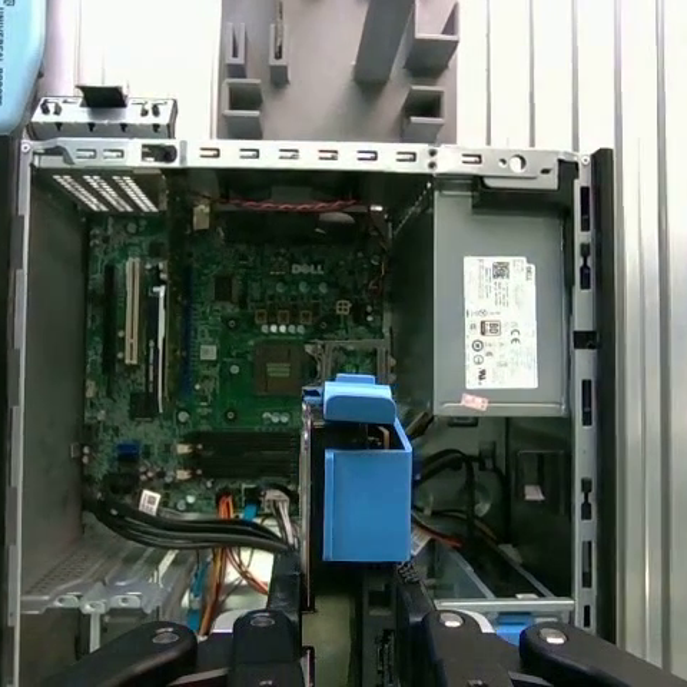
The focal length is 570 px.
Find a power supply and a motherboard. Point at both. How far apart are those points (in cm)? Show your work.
Power supply: at (500, 322), depth ≈ 33.1 cm
Motherboard: at (258, 359), depth ≈ 46.4 cm
Offset across the image ≈ 15.6 cm
Depth offset = 46.4 − 33.1 = 13.3 cm
Total distance = √(offset across the image² + depth offset²) = √(15.6² + 13.3²) = 20.5 cm
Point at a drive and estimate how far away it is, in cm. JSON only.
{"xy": [367, 488], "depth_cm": 12.7}
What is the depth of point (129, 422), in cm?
45.9
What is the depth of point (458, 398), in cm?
32.9
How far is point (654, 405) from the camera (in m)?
0.493
